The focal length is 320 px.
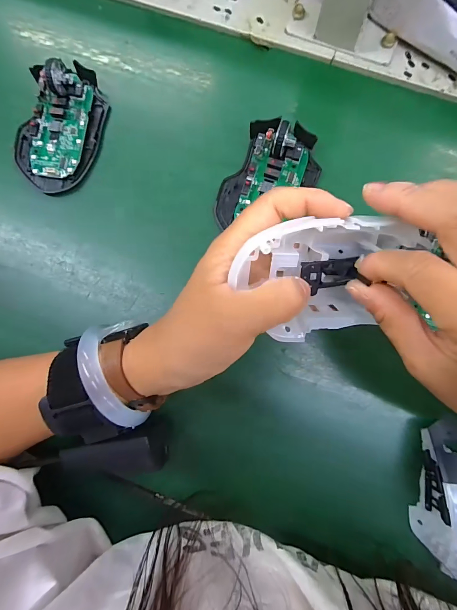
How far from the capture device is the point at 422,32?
0.261m

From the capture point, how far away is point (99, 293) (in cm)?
27.0

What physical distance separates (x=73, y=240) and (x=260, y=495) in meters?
0.270

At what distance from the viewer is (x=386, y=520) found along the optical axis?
0.245 meters

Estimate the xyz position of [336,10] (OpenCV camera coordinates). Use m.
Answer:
(0.086, -0.233, 0.254)

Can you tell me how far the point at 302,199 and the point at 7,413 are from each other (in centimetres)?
24.0

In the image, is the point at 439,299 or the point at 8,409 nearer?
the point at 439,299

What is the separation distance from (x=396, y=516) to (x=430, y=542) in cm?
2.5

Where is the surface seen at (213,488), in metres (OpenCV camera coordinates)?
(-0.012, 0.149, 0.260)

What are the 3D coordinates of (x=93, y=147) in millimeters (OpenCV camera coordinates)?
(-119, -139, 282)

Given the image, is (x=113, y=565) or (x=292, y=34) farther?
(x=292, y=34)

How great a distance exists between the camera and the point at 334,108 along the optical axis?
0.301 meters

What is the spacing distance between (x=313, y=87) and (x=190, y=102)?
0.368ft

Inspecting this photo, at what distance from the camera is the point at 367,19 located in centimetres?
28.5

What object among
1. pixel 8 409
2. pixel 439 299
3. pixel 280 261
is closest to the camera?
pixel 439 299

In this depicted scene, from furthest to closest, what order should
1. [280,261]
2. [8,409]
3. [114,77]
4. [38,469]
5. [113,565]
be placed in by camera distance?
[114,77], [38,469], [8,409], [113,565], [280,261]

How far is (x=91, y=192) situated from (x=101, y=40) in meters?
0.145

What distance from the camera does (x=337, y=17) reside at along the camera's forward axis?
10.15 inches

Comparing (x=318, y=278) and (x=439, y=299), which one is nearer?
(x=439, y=299)

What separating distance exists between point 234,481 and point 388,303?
195 mm

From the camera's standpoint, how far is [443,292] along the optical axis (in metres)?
0.128

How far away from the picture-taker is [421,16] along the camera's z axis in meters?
0.253

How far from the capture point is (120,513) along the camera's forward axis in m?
0.249
